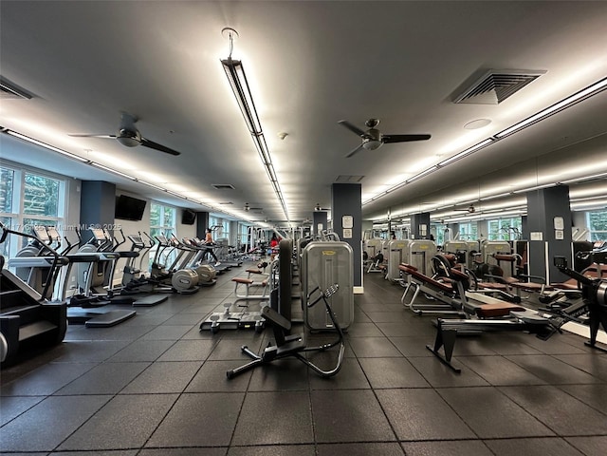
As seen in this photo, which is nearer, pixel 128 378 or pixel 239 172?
pixel 128 378

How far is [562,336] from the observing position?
11.4 feet

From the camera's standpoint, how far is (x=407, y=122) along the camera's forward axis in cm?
327

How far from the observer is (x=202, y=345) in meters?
3.15

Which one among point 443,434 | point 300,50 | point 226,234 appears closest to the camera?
point 443,434

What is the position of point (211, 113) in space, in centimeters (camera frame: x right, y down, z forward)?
(-111, -139, 303)

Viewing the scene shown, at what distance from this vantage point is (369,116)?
3.12 metres

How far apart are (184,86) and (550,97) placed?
3.88 metres

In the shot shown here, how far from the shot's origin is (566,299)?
4.66 metres

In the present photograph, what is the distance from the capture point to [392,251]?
7.72 meters

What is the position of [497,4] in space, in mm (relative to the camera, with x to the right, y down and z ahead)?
(1270, -1462, 1636)

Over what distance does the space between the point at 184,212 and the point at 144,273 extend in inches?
196

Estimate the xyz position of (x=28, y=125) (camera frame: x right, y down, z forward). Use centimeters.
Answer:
(-379, -141, 345)

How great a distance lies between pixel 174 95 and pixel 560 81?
389cm

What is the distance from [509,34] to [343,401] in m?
3.12

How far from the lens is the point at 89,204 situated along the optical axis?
21.2ft

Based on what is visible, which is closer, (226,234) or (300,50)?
(300,50)

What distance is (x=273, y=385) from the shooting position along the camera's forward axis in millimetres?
2293

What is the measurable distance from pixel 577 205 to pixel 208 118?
1238 cm

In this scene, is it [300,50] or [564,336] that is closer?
[300,50]

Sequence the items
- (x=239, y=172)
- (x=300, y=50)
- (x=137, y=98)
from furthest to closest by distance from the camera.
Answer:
(x=239, y=172)
(x=137, y=98)
(x=300, y=50)

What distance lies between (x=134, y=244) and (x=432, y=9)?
6516mm

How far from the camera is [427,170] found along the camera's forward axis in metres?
5.43
